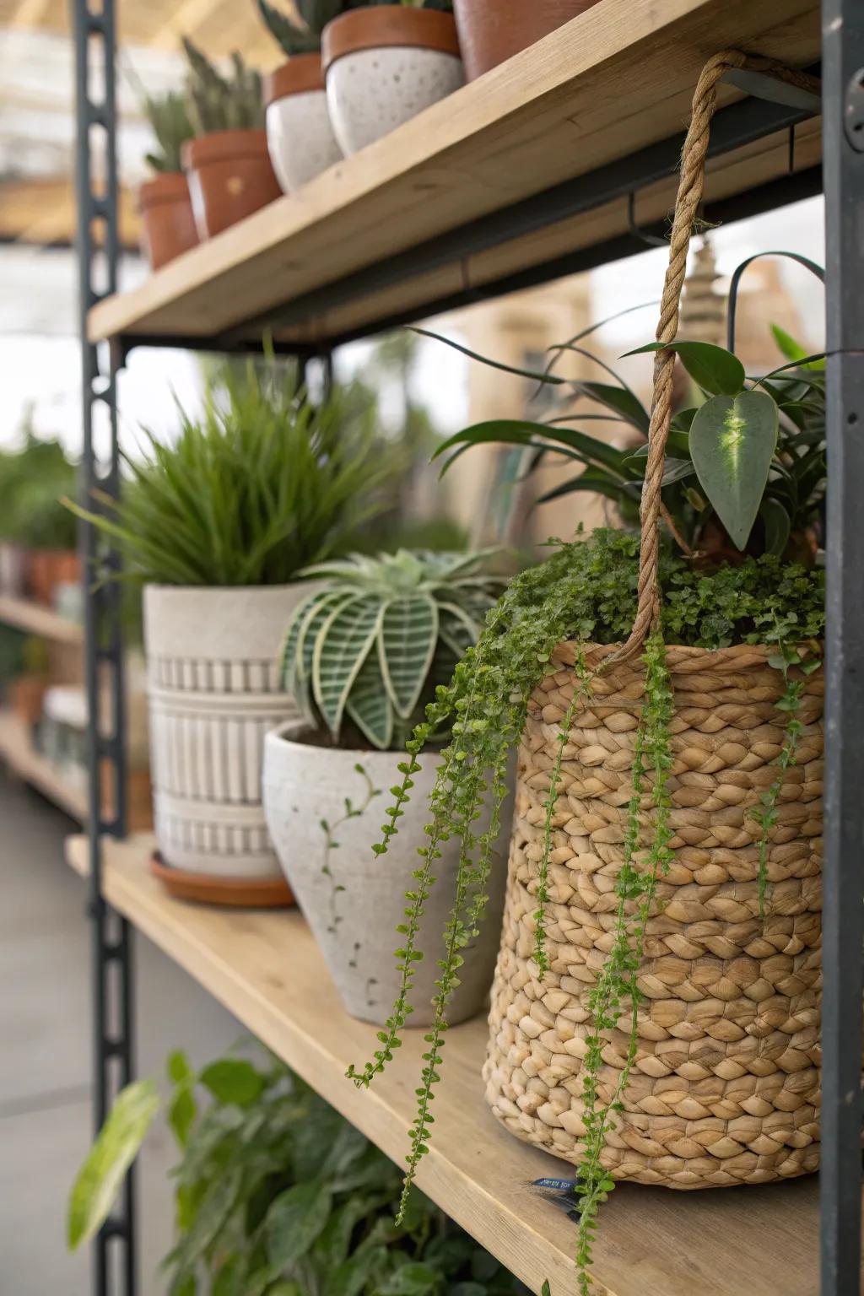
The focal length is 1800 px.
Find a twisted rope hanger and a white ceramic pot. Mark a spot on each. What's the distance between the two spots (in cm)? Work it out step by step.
Twisted rope hanger: pixel (672, 314), depth ≈ 73.8 cm
White ceramic pot: pixel (368, 877), depth ≈ 95.7 cm
Offset across the image ≈ 29.1 cm
Depth offset = 95.7 - 73.8 = 21.9 cm
Total distance = √(offset across the image² + depth offset²) = √(29.1² + 21.9²) = 36.4 cm
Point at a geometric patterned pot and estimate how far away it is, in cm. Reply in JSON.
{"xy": [214, 720], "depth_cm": 117.7}
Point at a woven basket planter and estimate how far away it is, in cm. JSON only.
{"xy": [694, 936], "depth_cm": 76.3}
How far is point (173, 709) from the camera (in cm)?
120.0
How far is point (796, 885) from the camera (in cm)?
76.6
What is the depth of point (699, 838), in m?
0.761
